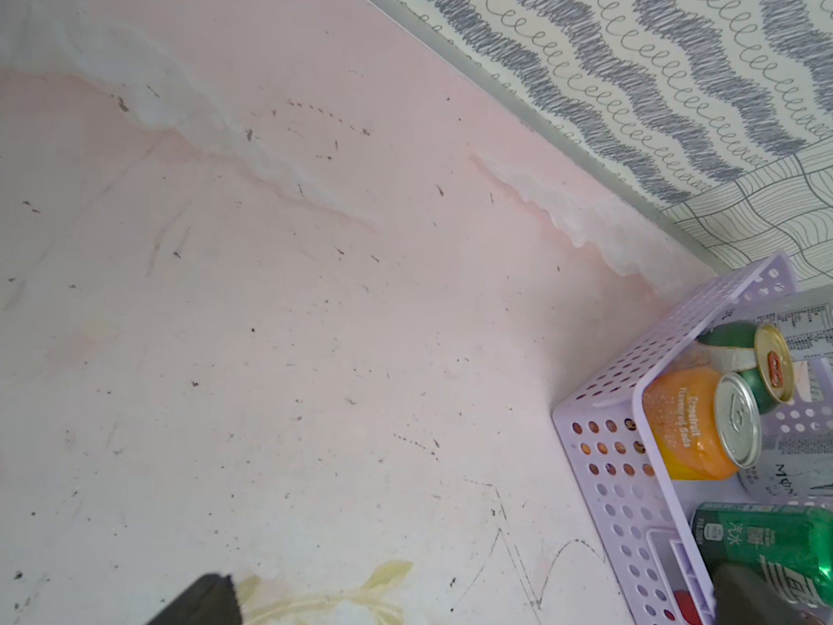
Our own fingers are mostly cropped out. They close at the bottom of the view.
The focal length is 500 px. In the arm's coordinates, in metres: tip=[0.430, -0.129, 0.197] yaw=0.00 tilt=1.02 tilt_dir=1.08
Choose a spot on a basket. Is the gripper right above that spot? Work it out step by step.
Basket: pixel (639, 506)
Where the gripper would land: (234, 560)
Gap right in the image: about 0.238 m
Gap up in the image: about 0.025 m
Image right, in the arm's axes = (cos(yaw), sin(yaw)) = (cos(0.00), sin(0.00)) = (1.000, 0.000)
Image up, in the arm's axes = (-sin(yaw), cos(yaw)) = (0.000, 1.000)
Move = gap right * image right + gap up * image up = 0.238 * (1.000, 0.000) + 0.025 * (0.000, 1.000) = (0.238, 0.025) m
Target = tip + move = (0.430, -0.129) + (0.238, 0.025) = (0.668, -0.104) m
Length of the move = sqrt(0.238^2 + 0.025^2) = 0.239 m
Lined up (within 0.02 m)? 0.239 >= 0.02, so no
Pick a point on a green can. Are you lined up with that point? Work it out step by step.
Green can: pixel (797, 543)
Where the gripper would land: (234, 560)
Gap right in the image: about 0.344 m
Gap up in the image: about 0.003 m
Image right, in the arm's axes = (cos(yaw), sin(yaw)) = (cos(0.00), sin(0.00)) = (1.000, 0.000)
Image up, in the arm's axes = (-sin(yaw), cos(yaw)) = (0.000, 1.000)
Move = gap right * image right + gap up * image up = 0.344 * (1.000, 0.000) + 0.003 * (0.000, 1.000) = (0.344, 0.003) m
Target = tip + move = (0.430, -0.129) + (0.344, 0.003) = (0.774, -0.126) m
Length of the move = sqrt(0.344^2 + 0.003^2) = 0.344 m
Lined up (within 0.02 m)? 0.344 >= 0.02, so no
